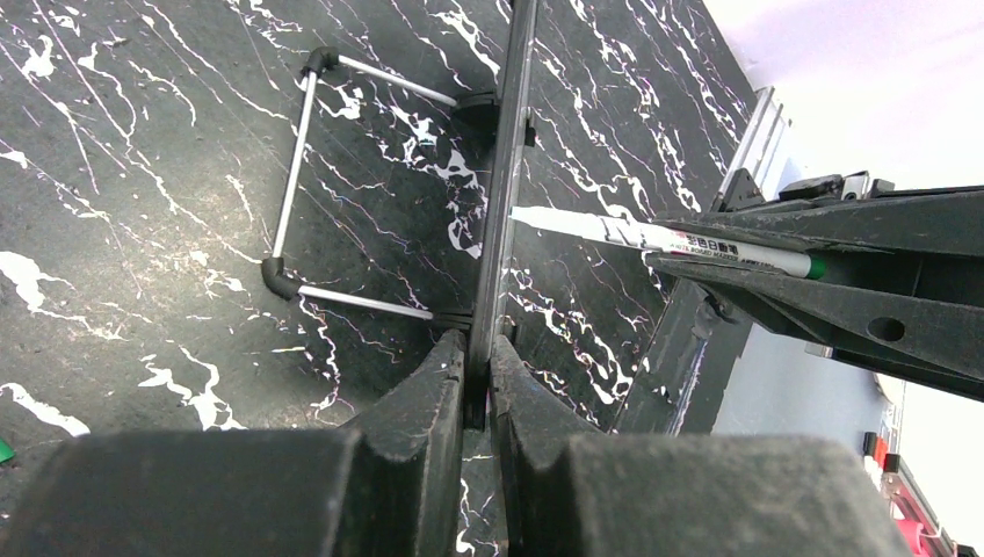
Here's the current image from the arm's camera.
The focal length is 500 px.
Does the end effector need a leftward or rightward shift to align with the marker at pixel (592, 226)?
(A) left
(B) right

(B)

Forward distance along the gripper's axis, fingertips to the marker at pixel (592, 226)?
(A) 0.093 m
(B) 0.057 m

(B)

